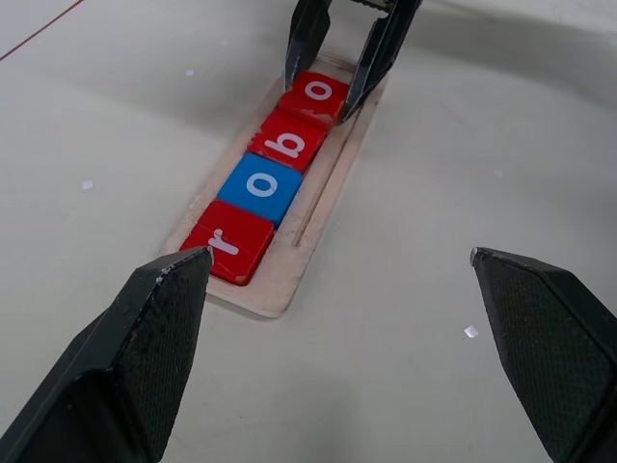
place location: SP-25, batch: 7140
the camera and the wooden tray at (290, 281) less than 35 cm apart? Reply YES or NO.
YES
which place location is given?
The place location is SP-25.
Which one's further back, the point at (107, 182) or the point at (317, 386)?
The point at (107, 182)
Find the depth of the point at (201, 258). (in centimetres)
Around 9.3 cm
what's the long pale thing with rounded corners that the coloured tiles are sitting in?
It's a wooden tray holding a row of letter tiles.
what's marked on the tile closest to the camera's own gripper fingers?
a white letter r
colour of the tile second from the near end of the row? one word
Blue
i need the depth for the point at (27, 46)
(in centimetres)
Around 21.1 cm
